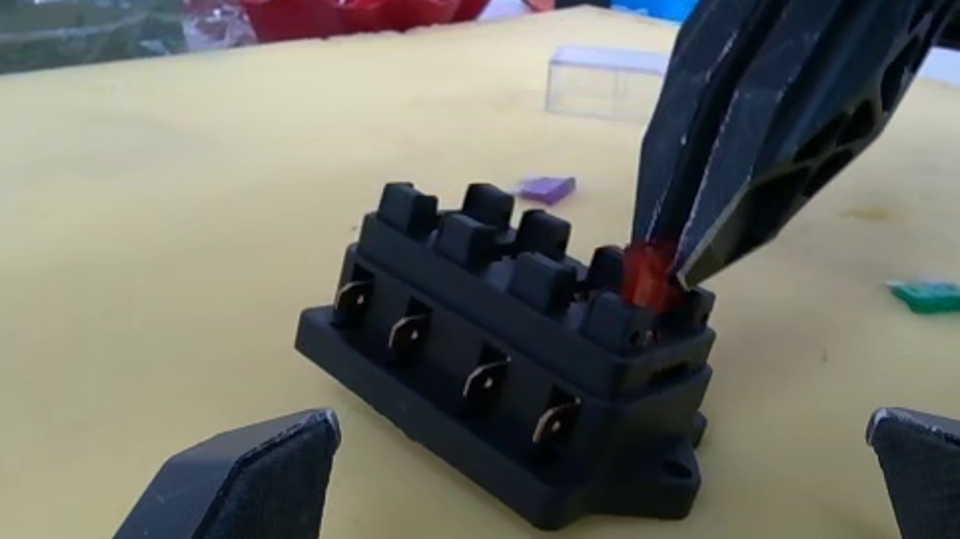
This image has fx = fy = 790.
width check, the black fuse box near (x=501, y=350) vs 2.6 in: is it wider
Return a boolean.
false
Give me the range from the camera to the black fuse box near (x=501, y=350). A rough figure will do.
Around 13 cm.
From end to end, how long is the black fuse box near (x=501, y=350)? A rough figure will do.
It measures roughly 8 cm.
